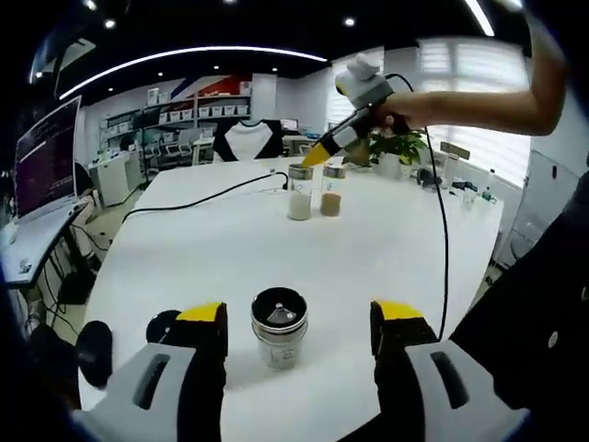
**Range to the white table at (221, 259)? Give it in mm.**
308 mm

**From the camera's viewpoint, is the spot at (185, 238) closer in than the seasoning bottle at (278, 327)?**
Nope

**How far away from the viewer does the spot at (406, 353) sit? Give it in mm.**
54 mm

